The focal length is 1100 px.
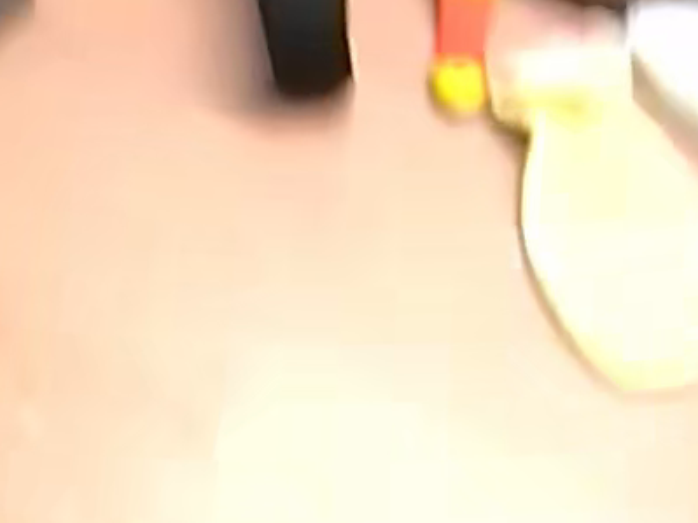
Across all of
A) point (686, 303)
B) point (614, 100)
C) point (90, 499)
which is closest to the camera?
point (90, 499)

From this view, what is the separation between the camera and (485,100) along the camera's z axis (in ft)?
1.603

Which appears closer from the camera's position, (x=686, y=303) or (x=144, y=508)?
(x=144, y=508)

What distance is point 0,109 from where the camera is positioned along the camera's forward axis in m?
0.471

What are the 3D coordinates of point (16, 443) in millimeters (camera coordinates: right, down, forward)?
(-111, 61, 369)

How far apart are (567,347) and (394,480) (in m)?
0.087

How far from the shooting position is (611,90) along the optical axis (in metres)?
0.478

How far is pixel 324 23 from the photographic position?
0.585 m

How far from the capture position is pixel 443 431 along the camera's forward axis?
398 millimetres

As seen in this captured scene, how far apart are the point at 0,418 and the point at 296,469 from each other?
0.102m

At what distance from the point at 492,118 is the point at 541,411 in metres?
0.145

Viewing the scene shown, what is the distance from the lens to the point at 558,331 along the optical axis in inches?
16.59

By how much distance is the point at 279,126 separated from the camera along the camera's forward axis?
489 millimetres

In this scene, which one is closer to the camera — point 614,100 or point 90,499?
point 90,499

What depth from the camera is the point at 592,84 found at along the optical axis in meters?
0.482

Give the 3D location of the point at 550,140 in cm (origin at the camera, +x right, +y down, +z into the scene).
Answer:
(8.5, -5.1, 46.6)

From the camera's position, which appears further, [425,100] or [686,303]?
[425,100]

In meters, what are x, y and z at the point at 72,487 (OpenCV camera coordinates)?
(-0.091, 0.074, 0.362)

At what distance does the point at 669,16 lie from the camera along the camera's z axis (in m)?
0.509

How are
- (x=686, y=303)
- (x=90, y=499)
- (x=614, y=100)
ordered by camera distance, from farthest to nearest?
(x=614, y=100)
(x=686, y=303)
(x=90, y=499)

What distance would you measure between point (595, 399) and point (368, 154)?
148 mm

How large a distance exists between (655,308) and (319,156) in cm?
15.5

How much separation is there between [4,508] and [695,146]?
313 mm
